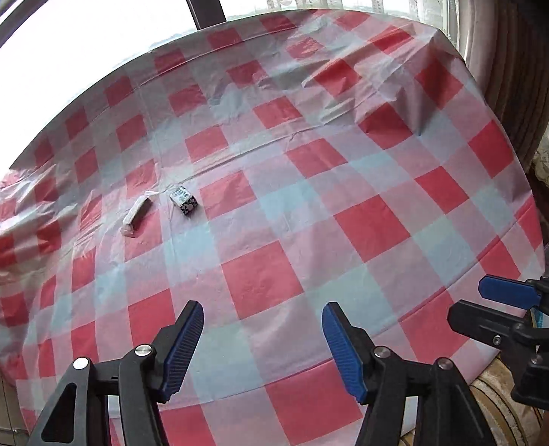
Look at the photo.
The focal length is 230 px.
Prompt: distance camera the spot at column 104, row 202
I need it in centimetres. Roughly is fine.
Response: 30

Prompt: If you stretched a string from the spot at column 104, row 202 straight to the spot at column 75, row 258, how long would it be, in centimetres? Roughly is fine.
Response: 10

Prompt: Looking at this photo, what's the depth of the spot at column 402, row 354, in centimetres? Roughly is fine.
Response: 14

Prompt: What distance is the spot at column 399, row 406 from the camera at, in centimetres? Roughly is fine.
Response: 4

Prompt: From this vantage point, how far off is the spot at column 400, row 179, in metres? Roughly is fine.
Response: 0.23

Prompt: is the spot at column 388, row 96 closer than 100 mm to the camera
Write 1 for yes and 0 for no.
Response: 0

